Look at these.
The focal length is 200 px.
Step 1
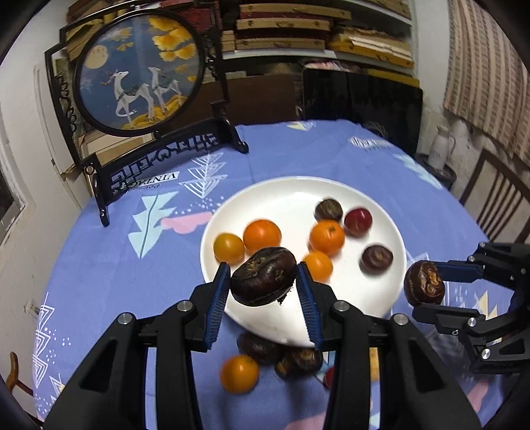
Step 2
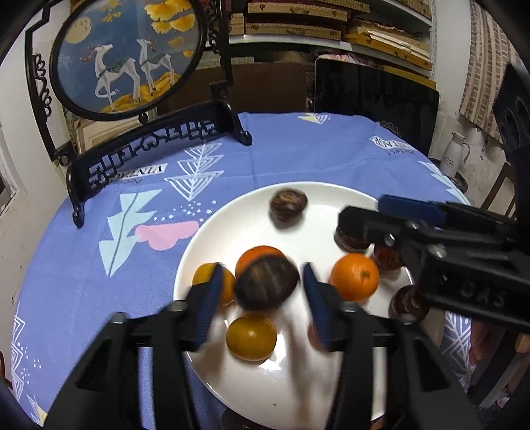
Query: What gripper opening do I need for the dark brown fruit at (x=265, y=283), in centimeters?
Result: 3.8 cm.
